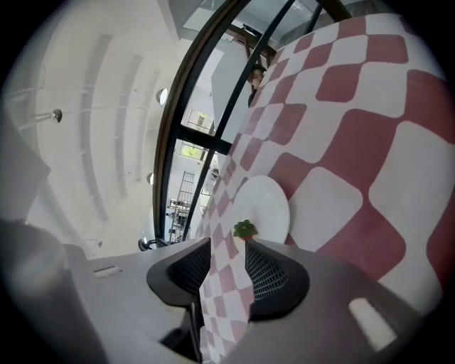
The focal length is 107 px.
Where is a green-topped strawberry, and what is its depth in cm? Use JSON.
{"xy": [245, 229], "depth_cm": 16.7}
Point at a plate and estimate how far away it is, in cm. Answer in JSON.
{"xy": [266, 206], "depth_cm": 17.4}
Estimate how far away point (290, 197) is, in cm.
13.7
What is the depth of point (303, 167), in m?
0.127
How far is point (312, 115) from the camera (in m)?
0.117
